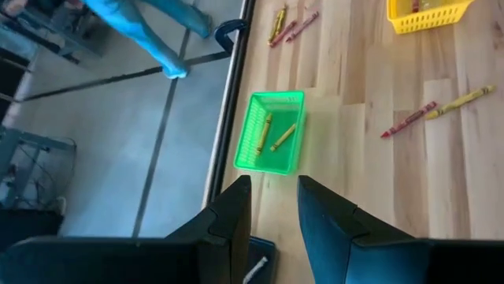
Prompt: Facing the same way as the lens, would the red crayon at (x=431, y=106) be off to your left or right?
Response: right

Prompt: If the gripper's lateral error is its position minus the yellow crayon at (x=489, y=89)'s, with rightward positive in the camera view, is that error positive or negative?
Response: negative

